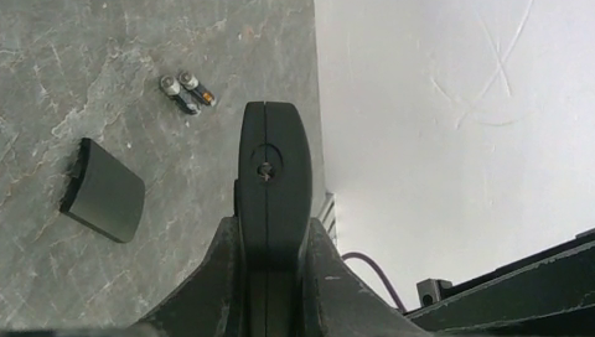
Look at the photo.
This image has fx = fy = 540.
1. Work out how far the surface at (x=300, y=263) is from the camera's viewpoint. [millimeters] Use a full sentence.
Measured from the camera, the surface at (x=300, y=263) is 103 millimeters away.
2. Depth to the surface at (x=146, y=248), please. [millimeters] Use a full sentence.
The z-distance from the camera to the surface at (x=146, y=248) is 318 millimeters.
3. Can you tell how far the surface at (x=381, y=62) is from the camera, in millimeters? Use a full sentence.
From the lens, the surface at (x=381, y=62) is about 739 millimeters away.
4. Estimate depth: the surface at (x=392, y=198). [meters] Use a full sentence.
The estimated depth of the surface at (x=392, y=198) from the camera is 0.806 meters.
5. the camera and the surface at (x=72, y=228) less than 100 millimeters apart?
nope
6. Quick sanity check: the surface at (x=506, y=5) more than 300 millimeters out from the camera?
yep
